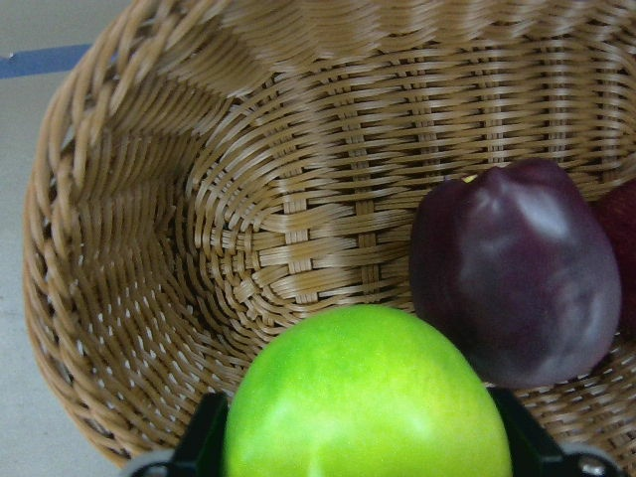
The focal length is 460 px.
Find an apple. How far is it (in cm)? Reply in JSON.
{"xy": [361, 392], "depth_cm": 12.2}
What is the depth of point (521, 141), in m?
0.221
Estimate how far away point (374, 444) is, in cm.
12.2
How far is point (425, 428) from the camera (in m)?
0.119
